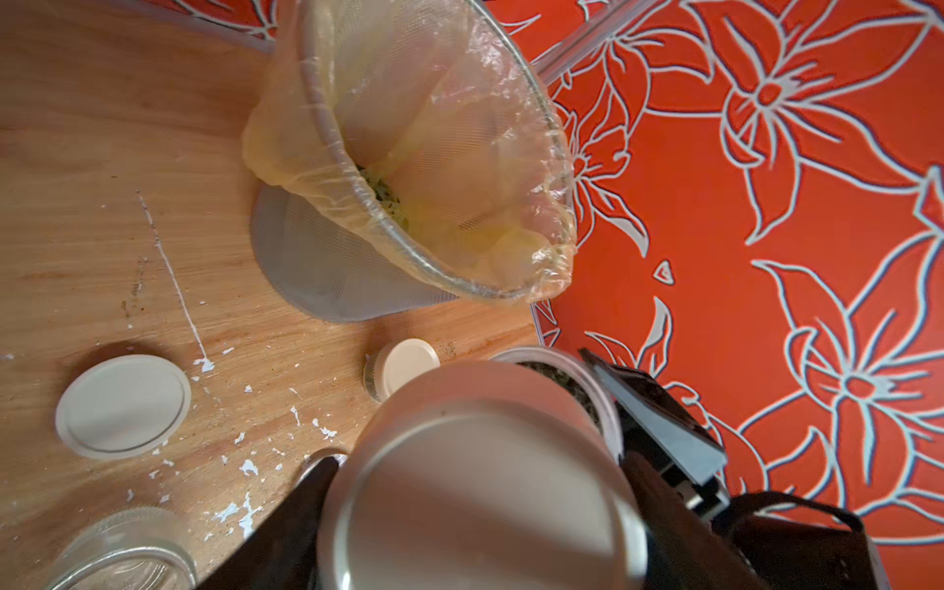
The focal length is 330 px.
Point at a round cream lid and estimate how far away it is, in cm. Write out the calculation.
Pixel: (123, 408)
Edges: (102, 362), (143, 451)
Span in pixels = √((143 - 102)² + (451 - 362)²) = 98 px
Actual span ≈ 7.7 cm
Depth = focal length · actual span / span in pixels = 330 · 7.7 / 98 = 25.9 cm
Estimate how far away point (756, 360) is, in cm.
53.5
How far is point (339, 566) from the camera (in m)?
0.069
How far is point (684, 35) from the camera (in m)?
0.539
